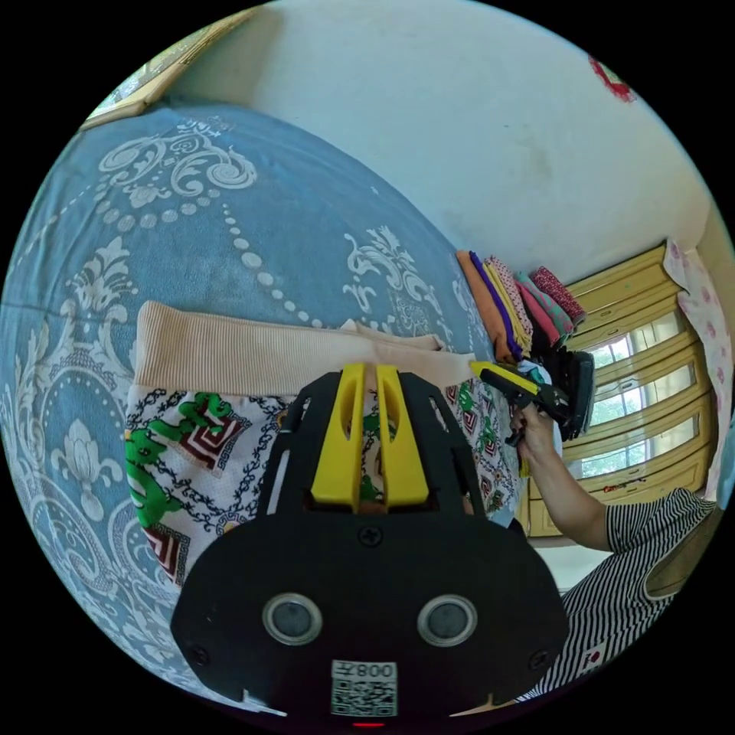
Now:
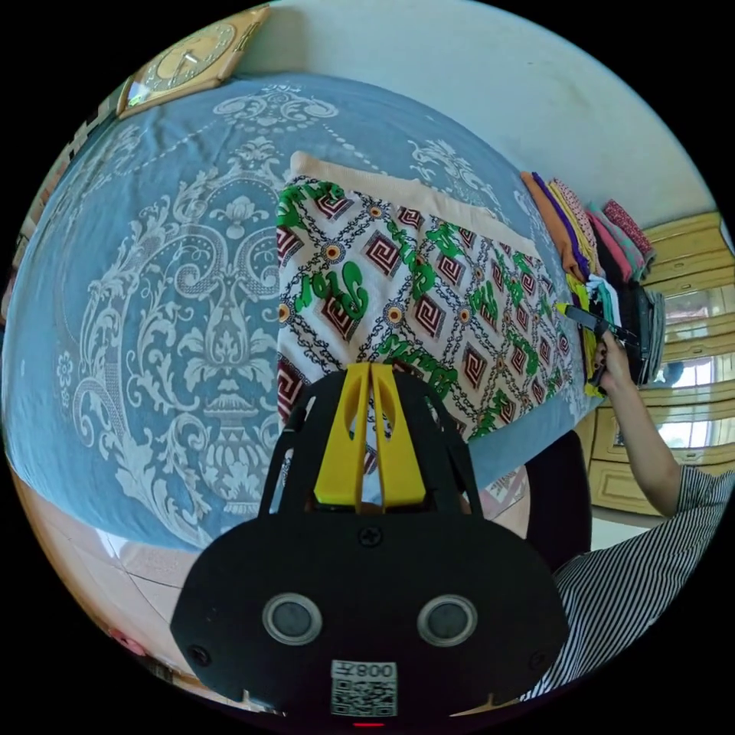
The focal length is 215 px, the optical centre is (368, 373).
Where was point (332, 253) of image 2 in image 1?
hidden
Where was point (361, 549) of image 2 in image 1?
on the gripper
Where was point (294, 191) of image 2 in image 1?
[145, 442]
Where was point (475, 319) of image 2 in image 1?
hidden
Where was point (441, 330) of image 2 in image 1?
hidden
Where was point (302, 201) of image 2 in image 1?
[163, 460]
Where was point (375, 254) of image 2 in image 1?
hidden
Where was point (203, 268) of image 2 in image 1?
out of view
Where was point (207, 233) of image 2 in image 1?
out of view
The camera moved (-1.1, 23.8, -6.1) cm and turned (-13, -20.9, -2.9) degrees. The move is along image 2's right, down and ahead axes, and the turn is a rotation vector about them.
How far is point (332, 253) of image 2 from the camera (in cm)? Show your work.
Same point in image 1: hidden, so can't triangulate
Estimated depth ≈ 23.0 cm
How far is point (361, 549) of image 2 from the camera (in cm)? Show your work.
Same point in image 1: it moves with the camera, so can't triangulate
Estimated depth ≈ 4.4 cm
